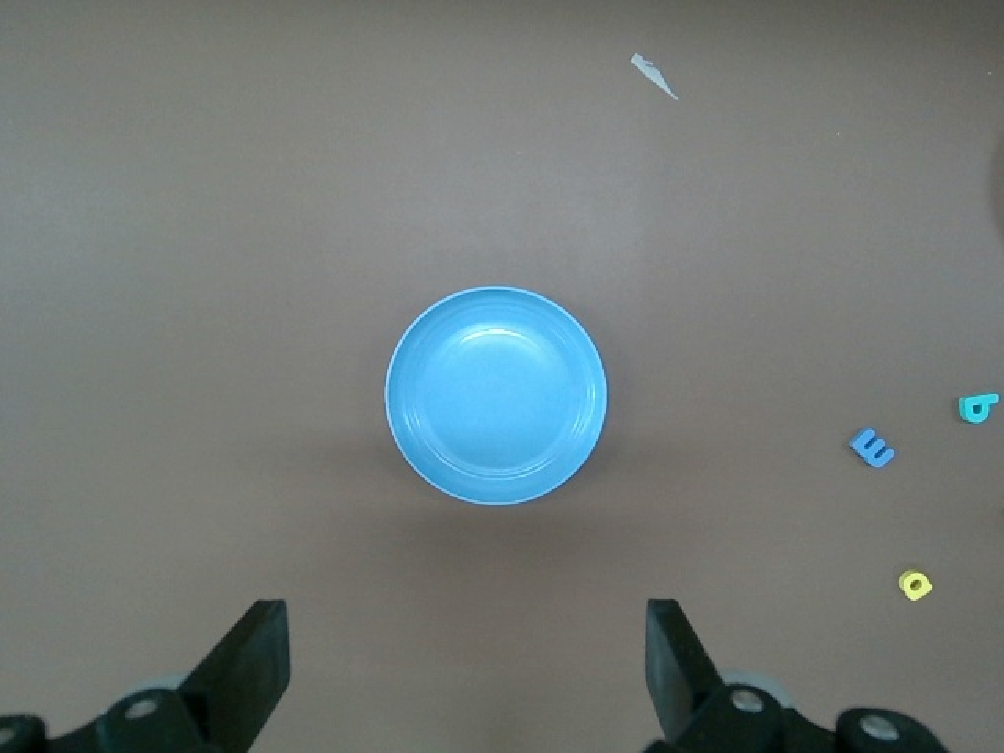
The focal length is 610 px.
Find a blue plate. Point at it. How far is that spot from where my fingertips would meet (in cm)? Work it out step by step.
Where the fingertips would meet: at (468, 613), depth ≈ 16.4 cm
Blue plate: at (496, 396), depth ≈ 56.0 cm
Forward = object depth − fingertip depth = 56.0 − 16.4 = 39.6 cm
Right of the fingertips ≈ 0.1 cm
Down from the fingertips ≈ -5.1 cm
Distance = √(forward² + right² + down²) = √(39.6² + 0.1² + (-5.1)²) = 39.9 cm
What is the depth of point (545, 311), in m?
0.545
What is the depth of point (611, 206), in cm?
54.6
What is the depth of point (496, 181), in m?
0.544
